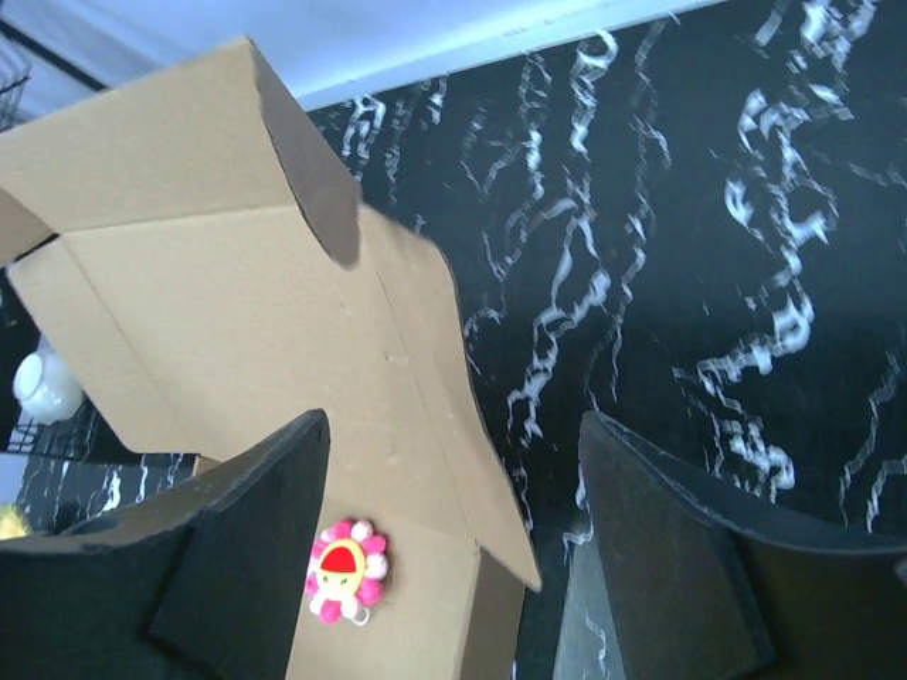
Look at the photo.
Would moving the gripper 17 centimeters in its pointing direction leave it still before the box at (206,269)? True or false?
false
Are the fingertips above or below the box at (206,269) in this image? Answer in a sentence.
The fingertips appear below the box at (206,269) in the image.
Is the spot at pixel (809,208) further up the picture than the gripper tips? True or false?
True.
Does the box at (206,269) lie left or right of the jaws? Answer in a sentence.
To grasp the box at (206,269), the jaws have to slide left.
